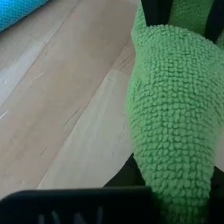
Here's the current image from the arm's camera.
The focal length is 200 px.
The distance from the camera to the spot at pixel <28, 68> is 12.6 cm.
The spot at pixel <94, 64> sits 12.0 cm from the camera.
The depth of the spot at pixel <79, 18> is 13.0 cm.
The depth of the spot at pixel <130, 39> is 12.0 cm.
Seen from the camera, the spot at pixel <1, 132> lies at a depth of 11.8 cm.
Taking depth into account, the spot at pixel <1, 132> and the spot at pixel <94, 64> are 6.3 cm apart.
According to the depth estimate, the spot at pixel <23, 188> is 10.9 cm from the camera.
